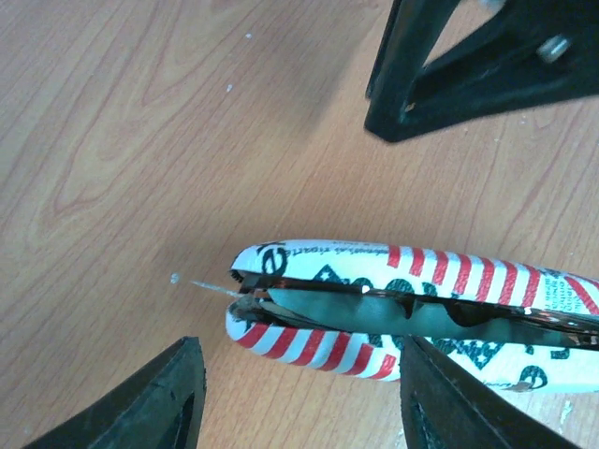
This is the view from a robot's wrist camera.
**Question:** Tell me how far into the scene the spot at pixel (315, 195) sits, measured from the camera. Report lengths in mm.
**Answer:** 182 millimetres

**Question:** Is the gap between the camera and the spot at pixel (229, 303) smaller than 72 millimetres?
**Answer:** no

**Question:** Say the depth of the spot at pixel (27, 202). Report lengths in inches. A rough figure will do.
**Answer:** 7 inches

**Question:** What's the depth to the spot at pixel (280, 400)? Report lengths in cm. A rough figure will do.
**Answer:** 16 centimetres

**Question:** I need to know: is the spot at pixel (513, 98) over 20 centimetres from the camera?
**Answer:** no

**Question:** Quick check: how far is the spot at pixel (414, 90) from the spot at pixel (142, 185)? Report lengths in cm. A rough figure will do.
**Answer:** 13 centimetres

